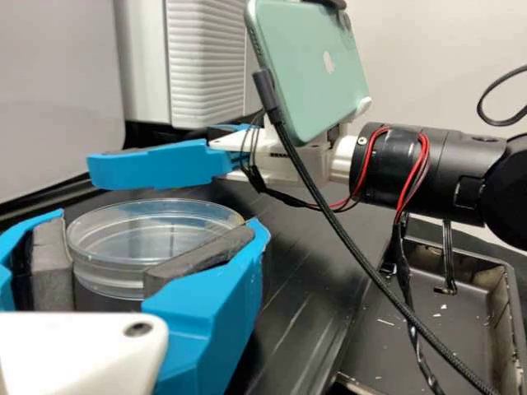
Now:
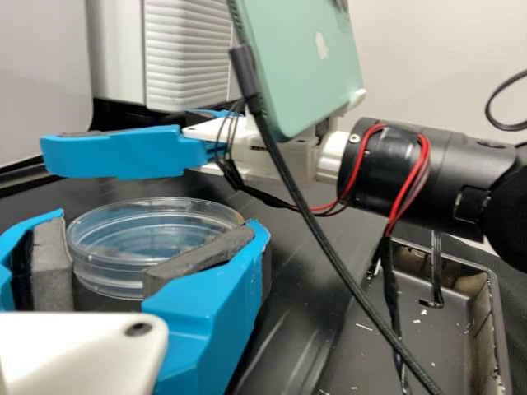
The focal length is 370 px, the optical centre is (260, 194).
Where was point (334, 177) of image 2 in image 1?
[346, 176]
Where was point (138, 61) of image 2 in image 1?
[163, 85]
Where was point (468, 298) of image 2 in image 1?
[486, 291]
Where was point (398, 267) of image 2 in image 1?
[415, 265]
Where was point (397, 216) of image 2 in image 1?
[403, 206]
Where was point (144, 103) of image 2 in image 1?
[170, 122]
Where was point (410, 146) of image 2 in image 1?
[412, 144]
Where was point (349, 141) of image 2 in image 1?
[358, 143]
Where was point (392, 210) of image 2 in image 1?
[398, 201]
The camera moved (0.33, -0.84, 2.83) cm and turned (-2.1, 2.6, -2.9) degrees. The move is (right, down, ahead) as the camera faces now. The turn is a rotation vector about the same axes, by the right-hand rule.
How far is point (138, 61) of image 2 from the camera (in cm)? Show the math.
Match in image 1: (163, 85)
Lens distortion: small
Without the rotation = (163, 85) rotated by (2.1, -2.6, 2.9) degrees = (150, 63)
Shift in x = 150 - 138 = 12 px
Pixels from centre = 150 - 260 = -110 px
Depth = (focal length * move right - pixels from centre * move ahead) / shift = (370 * 0.33 - (-110) * 2.83) / 12 = (122.1 - (-311.3)) / 12 = 433.4 / 12 = 36.1 cm
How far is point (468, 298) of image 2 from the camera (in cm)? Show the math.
Match in image 1: (486, 291)
Lens distortion: small
Without the rotation = (486, 291) rotated by (2.1, -2.6, 2.9) degrees = (457, 285)
Shift in y = 285 - 298 = -13 px
Pixels from centre = 285 - 194 = 91 px
Depth = (focal length * move down - pixels from centre * move ahead) / shift = (370 * (-0.84) - 91 * 2.83) / (-13) = (-310.8 - 257.53) / (-13) = -568.33 / (-13) = 43.7 cm
